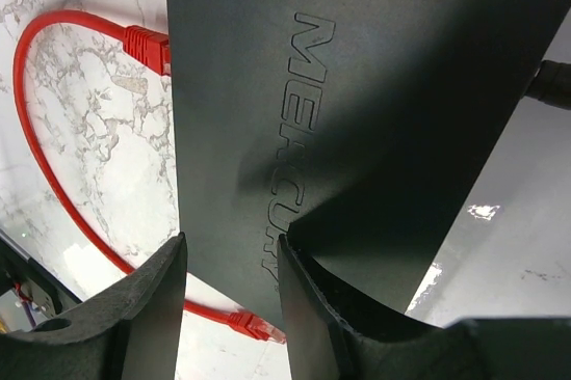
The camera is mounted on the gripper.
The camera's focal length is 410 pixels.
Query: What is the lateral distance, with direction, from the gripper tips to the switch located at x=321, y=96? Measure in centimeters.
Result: My estimate is 2.5 cm right.
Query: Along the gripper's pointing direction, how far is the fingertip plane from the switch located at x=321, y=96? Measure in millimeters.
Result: About 9 mm along the axis.
